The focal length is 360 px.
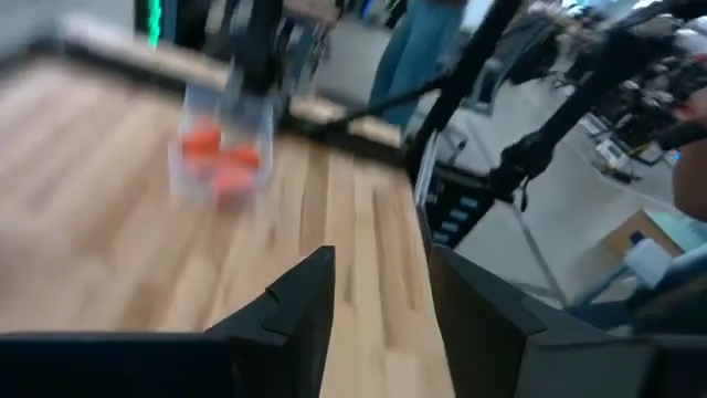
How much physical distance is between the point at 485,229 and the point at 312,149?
202.2 cm

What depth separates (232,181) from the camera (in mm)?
542

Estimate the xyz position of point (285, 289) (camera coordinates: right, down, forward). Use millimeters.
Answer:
(-15, 18, 76)

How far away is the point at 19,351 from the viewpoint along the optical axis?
34 millimetres

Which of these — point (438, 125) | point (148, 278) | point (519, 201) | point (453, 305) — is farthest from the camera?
point (519, 201)

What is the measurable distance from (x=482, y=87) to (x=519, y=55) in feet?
1.062

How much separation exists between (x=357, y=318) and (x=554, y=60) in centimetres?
275.7

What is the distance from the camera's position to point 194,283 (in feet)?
1.407

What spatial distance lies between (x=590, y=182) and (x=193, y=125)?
172.06 inches

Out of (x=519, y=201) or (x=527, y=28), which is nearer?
(x=519, y=201)

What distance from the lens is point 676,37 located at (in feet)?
1.942

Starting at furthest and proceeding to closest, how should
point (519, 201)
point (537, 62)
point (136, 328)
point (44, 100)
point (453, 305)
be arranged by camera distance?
point (537, 62), point (519, 201), point (44, 100), point (136, 328), point (453, 305)

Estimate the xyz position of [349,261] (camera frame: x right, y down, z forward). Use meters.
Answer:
(-0.010, 0.090, 0.548)

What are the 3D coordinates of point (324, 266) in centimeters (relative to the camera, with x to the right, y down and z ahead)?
(-0.8, 1.6, 8.8)

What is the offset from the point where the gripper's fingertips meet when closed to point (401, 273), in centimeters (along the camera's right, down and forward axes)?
(6.3, 9.4, 46.0)

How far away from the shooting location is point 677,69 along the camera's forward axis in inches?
159.45

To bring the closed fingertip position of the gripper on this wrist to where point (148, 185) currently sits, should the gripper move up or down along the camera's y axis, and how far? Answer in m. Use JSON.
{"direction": "up", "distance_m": 0.044}

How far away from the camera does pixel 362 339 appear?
460mm

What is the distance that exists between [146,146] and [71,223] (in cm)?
17.6

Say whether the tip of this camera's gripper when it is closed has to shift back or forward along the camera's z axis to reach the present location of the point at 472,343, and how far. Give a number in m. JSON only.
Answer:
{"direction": "back", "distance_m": 0.031}

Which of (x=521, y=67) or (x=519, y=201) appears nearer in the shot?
(x=519, y=201)

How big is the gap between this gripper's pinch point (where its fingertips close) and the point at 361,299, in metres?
0.412

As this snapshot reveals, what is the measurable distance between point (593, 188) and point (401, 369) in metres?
4.203

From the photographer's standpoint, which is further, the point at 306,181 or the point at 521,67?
the point at 521,67

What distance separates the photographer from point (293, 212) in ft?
1.888

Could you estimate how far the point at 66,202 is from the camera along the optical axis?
43.9 centimetres

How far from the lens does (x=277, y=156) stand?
2.182 ft
